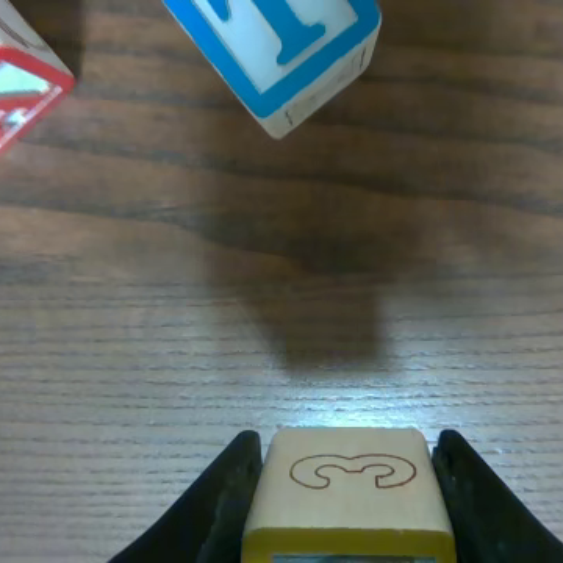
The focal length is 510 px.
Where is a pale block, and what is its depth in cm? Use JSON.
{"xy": [347, 501], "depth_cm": 7.4}
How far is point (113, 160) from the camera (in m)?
0.124
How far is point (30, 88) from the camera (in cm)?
10.9
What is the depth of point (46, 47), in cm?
11.4
